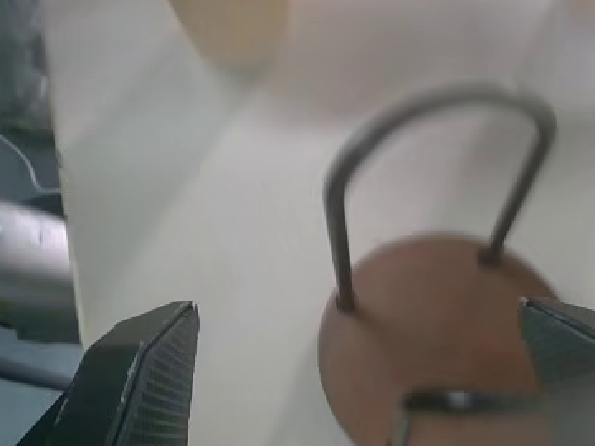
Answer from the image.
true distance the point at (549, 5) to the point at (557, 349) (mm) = 300
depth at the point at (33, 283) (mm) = 491
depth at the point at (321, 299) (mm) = 288
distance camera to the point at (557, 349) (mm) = 88
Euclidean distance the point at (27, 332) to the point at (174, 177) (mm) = 275
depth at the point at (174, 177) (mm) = 324
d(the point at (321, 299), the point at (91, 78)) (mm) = 177
